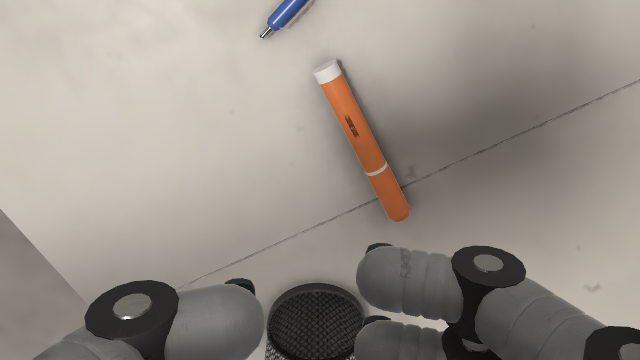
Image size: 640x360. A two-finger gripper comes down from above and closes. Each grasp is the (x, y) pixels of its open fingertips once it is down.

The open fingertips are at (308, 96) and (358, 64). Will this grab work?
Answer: No

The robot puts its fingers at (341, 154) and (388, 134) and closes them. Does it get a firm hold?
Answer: Yes

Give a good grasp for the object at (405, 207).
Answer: [[339, 155], [390, 131]]

